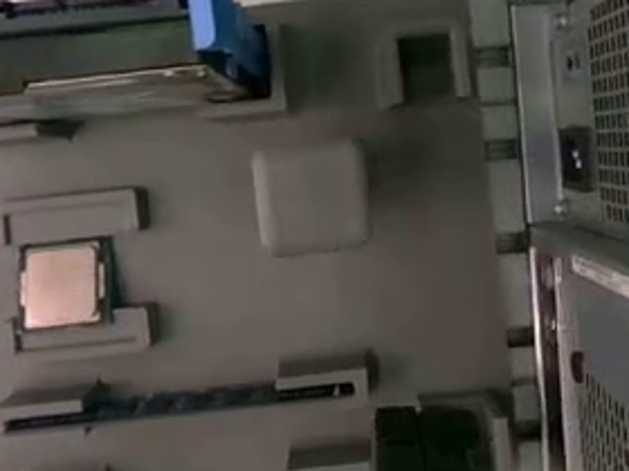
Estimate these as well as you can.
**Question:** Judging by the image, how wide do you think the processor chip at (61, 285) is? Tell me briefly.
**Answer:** For the processor chip at (61, 285), the width is 0.033 m.

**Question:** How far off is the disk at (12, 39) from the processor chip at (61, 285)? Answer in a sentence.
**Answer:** The disk at (12, 39) lies at a distance from the processor chip at (61, 285) of about 0.164 m.

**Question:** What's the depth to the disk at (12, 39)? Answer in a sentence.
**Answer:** In camera coordinates, the disk at (12, 39) has a depth of 0.222 m.

